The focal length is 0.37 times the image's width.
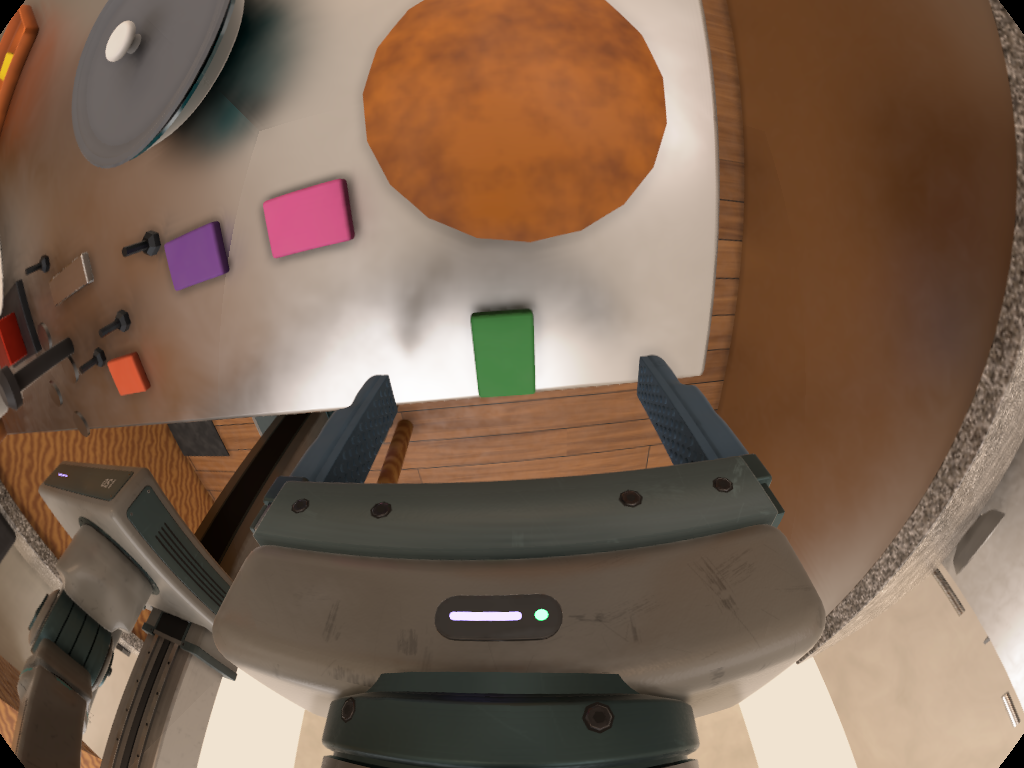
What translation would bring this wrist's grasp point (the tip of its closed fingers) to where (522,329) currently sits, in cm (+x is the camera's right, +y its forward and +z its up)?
(0.4, 1.2, 2.6)

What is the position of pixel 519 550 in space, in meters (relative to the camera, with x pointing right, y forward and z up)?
(0.001, 0.060, -0.029)

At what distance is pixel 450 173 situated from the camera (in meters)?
0.10

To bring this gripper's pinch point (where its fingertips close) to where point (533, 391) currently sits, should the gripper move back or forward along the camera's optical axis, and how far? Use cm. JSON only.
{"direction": "forward", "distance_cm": 2.9}

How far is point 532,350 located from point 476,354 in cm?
2.7

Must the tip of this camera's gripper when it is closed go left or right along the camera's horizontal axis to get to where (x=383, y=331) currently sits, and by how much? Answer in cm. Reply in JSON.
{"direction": "left", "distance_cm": 6.6}

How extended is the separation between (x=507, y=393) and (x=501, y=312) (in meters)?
0.04

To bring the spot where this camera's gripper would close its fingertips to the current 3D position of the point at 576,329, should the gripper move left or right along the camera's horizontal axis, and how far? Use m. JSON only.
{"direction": "right", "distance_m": 0.032}

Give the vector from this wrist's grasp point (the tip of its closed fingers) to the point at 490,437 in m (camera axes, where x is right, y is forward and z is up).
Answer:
(-0.077, 1.151, -0.190)

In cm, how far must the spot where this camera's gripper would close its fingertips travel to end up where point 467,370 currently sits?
3.9

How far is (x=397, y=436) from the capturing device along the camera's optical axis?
3.852 ft

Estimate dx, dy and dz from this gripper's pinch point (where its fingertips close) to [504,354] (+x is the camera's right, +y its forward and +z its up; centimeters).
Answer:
(-0.5, 1.8, 1.5)

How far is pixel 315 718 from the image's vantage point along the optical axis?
3.21 metres

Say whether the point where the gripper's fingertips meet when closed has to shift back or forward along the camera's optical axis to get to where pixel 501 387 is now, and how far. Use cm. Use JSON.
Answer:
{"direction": "forward", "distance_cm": 2.7}

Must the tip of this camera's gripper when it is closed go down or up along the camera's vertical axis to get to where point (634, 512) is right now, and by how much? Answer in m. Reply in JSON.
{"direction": "down", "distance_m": 0.024}

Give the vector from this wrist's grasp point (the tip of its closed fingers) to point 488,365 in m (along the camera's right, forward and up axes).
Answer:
(-0.013, 0.020, 0.009)

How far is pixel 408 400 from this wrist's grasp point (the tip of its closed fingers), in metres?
0.07

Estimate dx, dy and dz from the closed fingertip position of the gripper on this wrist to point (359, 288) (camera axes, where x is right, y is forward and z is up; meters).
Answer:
(-0.076, 0.006, 0.047)

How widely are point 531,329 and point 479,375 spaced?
0.04m

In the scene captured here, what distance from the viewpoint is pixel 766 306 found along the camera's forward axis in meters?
0.94
